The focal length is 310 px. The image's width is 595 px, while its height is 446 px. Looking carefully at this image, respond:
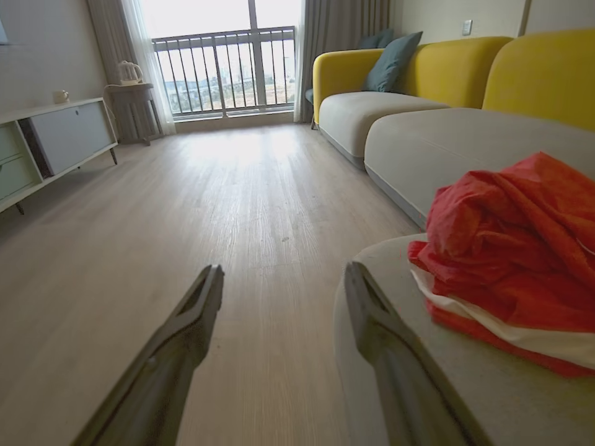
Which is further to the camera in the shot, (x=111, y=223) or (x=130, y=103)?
(x=130, y=103)

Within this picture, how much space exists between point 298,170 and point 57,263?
1334mm

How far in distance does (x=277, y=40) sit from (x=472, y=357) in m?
3.955

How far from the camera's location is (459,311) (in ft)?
0.990

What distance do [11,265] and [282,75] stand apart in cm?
333.3

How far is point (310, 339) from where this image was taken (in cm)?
75.6

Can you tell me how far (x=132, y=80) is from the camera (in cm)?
289.4

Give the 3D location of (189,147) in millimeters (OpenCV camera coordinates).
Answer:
(-980, -685, 2743)

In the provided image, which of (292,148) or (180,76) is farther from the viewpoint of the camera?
(180,76)

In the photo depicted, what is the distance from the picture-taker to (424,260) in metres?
0.339

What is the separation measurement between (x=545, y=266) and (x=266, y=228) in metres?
1.072

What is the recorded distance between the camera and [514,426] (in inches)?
8.90

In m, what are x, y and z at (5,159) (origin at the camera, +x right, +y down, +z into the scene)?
(-1.349, -0.294, 1.313)

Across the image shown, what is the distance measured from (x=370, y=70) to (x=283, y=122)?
1213 mm

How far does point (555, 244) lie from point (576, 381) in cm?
10.6

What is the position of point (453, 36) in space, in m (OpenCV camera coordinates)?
(1.098, -1.309, 2.178)

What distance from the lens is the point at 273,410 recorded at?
604 mm

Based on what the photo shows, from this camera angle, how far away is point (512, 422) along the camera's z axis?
228 millimetres

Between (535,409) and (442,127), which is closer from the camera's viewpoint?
(535,409)

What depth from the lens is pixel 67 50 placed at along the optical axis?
7.907 ft

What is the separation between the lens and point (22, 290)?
994mm

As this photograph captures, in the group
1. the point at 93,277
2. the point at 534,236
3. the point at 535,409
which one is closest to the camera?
the point at 535,409

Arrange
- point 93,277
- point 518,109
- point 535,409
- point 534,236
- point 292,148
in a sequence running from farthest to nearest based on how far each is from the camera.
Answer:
point 292,148
point 518,109
point 93,277
point 534,236
point 535,409
